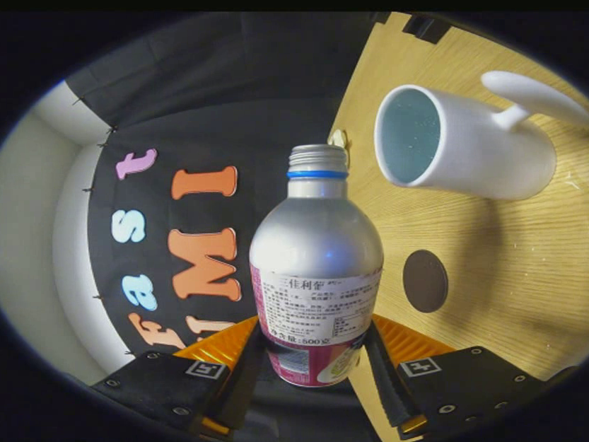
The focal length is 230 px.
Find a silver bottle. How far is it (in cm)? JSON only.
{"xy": [315, 245], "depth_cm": 9.1}
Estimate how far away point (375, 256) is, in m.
0.101
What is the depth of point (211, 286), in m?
0.928
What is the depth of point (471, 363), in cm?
6.0
